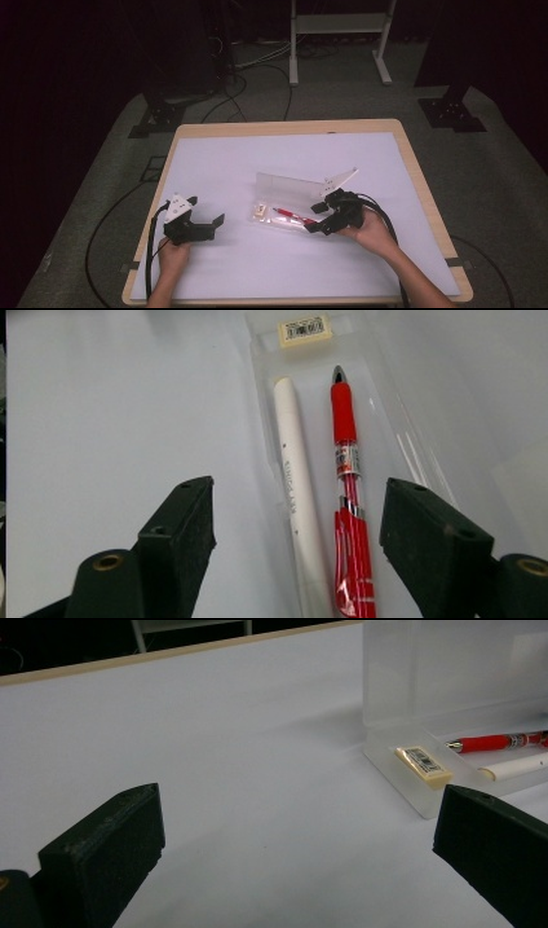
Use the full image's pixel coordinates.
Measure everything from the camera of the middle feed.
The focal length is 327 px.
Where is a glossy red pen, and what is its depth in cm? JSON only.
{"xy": [349, 521], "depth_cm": 15.1}
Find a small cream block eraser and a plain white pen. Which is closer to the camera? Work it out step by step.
Small cream block eraser: at (306, 330), depth ≈ 20.3 cm
Plain white pen: at (297, 499), depth ≈ 16.0 cm
Compare the depths: 16.0 < 20.3
Answer: plain white pen
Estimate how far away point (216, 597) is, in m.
0.16
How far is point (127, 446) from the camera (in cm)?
20.5
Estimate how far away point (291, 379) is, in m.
0.21
